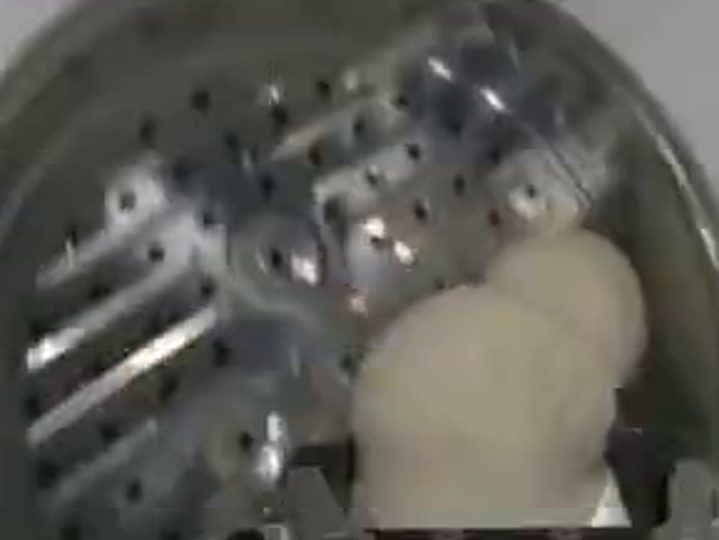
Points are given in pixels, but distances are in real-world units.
| pixel (491, 51) to pixel (364, 70) dist | 6 cm |
| farthest of pixel (357, 93) and pixel (100, 441) | Pixel (357, 93) |
| camera depth of pixel (364, 70) | 37 cm |
| pixel (267, 83) camera range | 36 cm |
| pixel (573, 292) depth value | 32 cm |
| pixel (444, 1) depth (from camera) | 32 cm |
| pixel (491, 51) camera distance | 34 cm |
